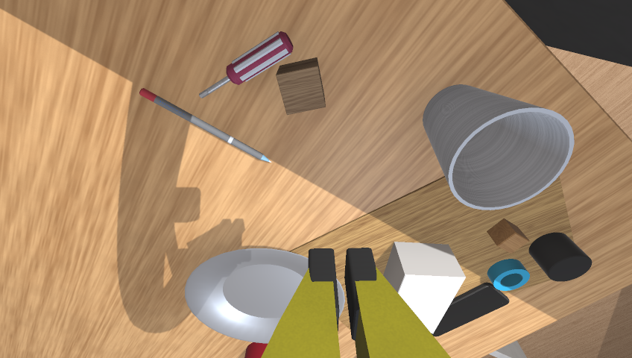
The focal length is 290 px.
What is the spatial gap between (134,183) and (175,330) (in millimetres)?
337

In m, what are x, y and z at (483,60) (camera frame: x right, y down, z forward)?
(0.162, -0.115, 0.278)

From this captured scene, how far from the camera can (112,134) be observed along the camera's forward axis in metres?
0.316

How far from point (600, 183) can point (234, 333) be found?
588 millimetres

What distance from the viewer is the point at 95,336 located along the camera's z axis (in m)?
0.547

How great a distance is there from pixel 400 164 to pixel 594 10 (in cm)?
59.8

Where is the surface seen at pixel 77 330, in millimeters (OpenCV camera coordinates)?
(-447, 284, 535)

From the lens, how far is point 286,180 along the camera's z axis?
35.2 cm

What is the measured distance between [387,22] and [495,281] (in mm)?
402

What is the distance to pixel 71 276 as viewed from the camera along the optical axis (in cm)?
44.8

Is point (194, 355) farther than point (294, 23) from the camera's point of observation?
Yes

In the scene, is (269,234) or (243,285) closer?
(269,234)

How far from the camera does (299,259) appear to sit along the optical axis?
401 millimetres

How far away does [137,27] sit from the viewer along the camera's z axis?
0.258 meters

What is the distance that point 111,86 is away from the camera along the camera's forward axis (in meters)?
0.287

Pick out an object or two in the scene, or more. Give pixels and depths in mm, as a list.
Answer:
- screwdriver [255,61]: 256 mm
- cylinder [560,256]: 375 mm
- cup [498,149]: 277 mm
- plate [247,291]: 463 mm
- block [301,86]: 252 mm
- box [425,278]: 366 mm

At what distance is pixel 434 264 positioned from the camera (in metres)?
0.380

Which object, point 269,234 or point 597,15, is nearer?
point 269,234
